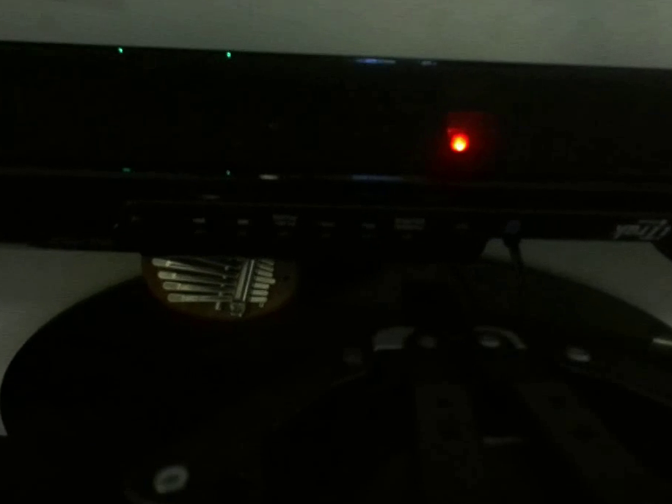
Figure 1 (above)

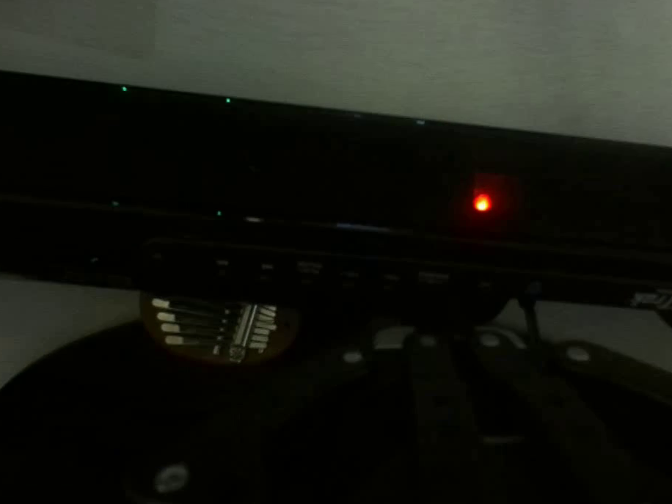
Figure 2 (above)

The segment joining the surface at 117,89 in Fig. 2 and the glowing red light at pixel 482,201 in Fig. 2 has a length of 12.4 cm.
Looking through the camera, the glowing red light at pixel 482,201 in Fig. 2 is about 16.8 cm away.
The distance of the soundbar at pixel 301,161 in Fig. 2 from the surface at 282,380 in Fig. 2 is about 7.9 cm.
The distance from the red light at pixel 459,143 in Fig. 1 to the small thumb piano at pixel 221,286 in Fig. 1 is 12.5 cm.
